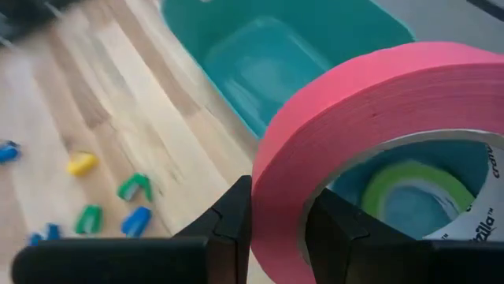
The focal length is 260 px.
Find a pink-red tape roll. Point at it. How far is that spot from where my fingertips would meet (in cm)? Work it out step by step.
Where the fingertips would meet: at (277, 186), depth ≈ 10.9 cm
Pink-red tape roll: at (413, 87), depth ≈ 6.3 cm
Forward = object depth - fingertip depth = 6.3 - 10.9 = -4.6 cm
Right of the fingertips ≈ 3.0 cm
Down from the fingertips ≈ -3.2 cm
Distance = √(forward² + right² + down²) = √((-4.6)² + 3.0² + (-3.2)²) = 6.4 cm
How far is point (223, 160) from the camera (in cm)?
35.4
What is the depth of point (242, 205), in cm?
7.6
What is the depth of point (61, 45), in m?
0.474
